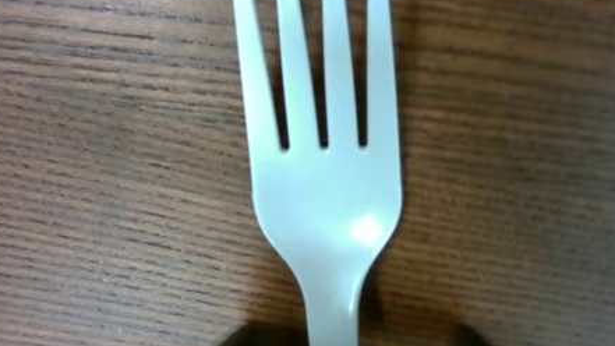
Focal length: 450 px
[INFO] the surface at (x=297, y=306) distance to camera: 0.096 m
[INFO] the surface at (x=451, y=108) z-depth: 0.082 m
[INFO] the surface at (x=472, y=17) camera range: 0.077 m
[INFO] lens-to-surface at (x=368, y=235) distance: 0.086 m
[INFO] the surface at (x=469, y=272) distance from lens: 0.090 m
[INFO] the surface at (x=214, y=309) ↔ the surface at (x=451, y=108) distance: 0.064 m
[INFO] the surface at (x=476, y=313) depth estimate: 0.092 m
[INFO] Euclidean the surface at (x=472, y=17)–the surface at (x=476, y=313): 0.060 m
